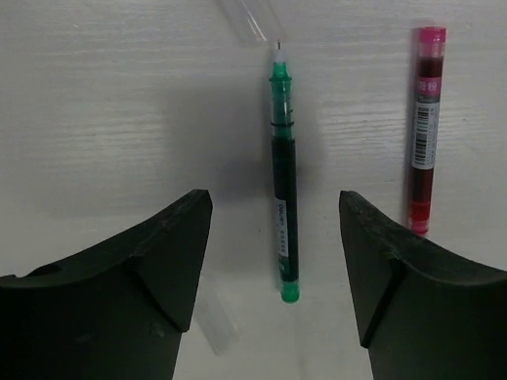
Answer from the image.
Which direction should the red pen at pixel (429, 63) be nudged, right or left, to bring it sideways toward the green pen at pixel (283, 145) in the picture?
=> left
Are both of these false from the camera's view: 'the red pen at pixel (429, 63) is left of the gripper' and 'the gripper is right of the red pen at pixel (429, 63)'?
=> yes
